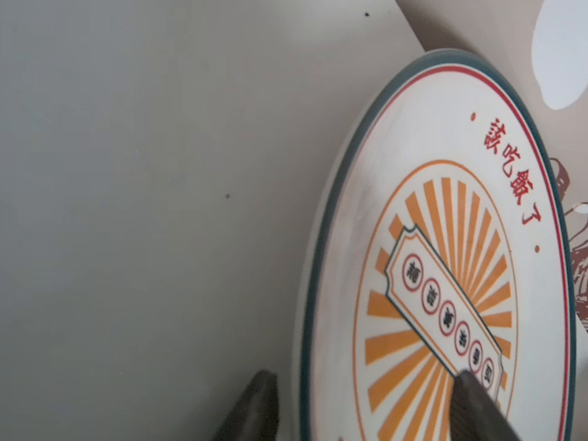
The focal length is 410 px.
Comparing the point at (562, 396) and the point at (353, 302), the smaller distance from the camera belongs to the point at (353, 302).
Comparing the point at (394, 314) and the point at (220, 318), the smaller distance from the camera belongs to the point at (220, 318).
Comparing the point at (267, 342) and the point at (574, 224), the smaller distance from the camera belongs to the point at (267, 342).
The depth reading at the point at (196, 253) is 9.5 centimetres.
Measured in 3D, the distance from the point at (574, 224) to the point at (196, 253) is 21.9 centimetres.
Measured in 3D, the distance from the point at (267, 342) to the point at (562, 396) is 16.4 centimetres.
